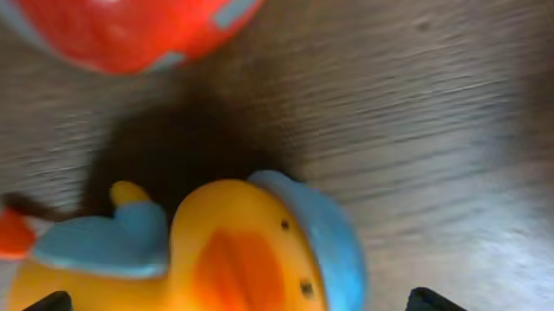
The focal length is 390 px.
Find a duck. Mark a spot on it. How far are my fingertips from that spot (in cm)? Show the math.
Where the fingertips would meet: at (240, 310), depth ~ 9.5 cm
Duck: at (226, 291), depth ~ 8.4 cm
Ahead = object depth - fingertip depth = 8.4 - 9.5 = -1.1 cm
Right of the fingertips ~ -0.3 cm
Down from the fingertips ~ -0.8 cm
Straight-line distance = sqrt(ahead**2 + right**2 + down**2) = sqrt((-1.1)**2 + (-0.3)**2 + (-0.8)**2) = 1.4 cm
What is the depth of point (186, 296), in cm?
8.8
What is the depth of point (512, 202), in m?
0.121
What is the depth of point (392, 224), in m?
0.128
